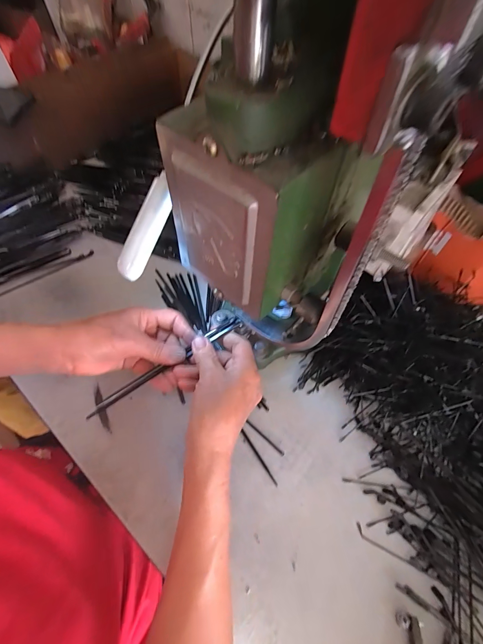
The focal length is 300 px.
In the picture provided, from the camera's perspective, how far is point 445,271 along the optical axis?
40.6 cm

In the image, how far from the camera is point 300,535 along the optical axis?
29.1 centimetres

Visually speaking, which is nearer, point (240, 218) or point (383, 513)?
point (240, 218)

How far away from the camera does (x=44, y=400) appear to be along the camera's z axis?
1.149 feet

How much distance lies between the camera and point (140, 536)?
28.6 cm

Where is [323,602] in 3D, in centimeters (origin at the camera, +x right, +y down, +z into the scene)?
(7.3, 24.9, 26.7)

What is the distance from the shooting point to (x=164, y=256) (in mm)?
468

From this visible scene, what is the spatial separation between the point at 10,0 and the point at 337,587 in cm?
123.3

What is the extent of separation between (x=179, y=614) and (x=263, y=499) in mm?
117

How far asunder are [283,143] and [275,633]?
1.216 feet

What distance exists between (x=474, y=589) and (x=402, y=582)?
61 millimetres

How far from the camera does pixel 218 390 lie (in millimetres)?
265

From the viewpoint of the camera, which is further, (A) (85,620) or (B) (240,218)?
(A) (85,620)

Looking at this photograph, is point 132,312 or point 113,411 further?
point 113,411

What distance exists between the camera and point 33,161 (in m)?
0.512

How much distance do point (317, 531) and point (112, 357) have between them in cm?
26.3

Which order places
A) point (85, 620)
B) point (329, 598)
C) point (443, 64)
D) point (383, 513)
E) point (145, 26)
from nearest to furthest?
1. point (443, 64)
2. point (85, 620)
3. point (329, 598)
4. point (383, 513)
5. point (145, 26)

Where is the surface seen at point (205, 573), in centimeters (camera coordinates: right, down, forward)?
(-2.5, 17.8, 21.3)

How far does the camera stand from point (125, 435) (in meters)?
0.335

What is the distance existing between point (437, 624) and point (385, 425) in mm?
164

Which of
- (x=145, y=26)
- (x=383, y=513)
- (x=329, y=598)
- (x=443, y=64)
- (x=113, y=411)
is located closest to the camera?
(x=443, y=64)

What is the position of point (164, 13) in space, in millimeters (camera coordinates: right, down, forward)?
(-162, -651, 634)

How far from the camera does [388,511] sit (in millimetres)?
301
